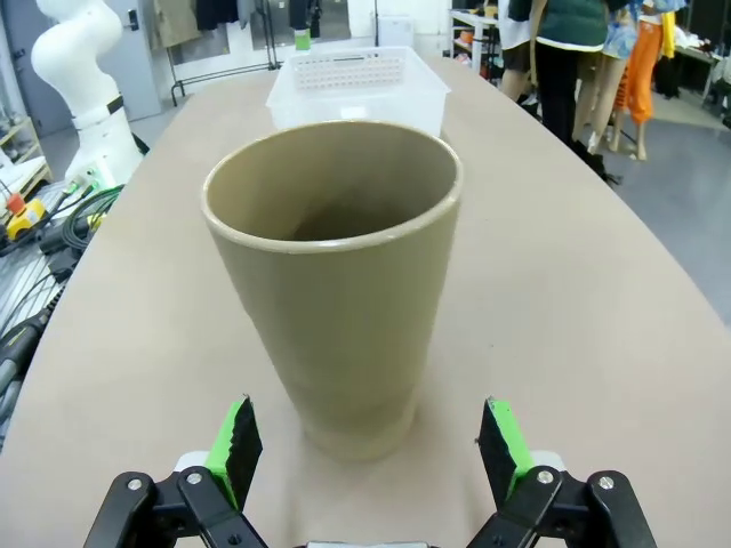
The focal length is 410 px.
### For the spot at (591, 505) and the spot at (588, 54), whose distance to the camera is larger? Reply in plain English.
The spot at (588, 54) is further away.

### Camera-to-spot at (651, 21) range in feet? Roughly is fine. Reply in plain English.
It's about 5ft away.

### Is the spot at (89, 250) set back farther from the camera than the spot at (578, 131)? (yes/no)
No

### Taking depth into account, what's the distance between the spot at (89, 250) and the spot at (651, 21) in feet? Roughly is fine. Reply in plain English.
Estimated: 9ft.

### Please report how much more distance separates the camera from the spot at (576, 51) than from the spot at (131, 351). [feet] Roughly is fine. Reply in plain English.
About 4ft further away.

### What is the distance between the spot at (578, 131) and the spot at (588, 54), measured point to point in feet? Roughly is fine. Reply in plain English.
Straight line: 2ft.

